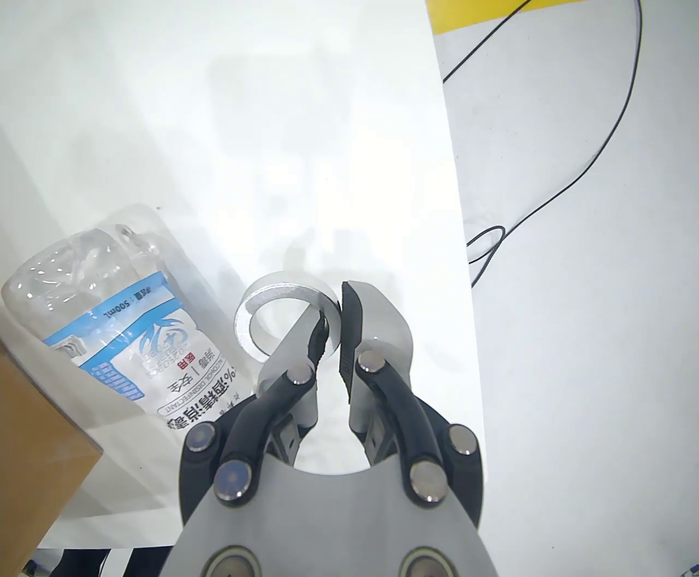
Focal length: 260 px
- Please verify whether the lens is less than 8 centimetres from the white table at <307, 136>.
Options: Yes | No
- No
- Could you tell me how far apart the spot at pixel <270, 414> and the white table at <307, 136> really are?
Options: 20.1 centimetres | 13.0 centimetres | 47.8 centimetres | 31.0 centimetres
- 13.0 centimetres
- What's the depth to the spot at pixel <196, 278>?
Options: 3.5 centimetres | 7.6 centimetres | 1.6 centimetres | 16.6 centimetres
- 16.6 centimetres
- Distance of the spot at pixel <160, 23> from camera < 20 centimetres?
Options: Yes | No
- Yes
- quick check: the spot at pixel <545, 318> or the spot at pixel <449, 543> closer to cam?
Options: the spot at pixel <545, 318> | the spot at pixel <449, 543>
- the spot at pixel <449, 543>
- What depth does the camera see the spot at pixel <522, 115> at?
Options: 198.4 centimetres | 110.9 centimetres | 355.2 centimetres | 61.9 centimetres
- 61.9 centimetres
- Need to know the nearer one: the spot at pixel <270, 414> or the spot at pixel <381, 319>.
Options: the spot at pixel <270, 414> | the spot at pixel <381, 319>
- the spot at pixel <270, 414>
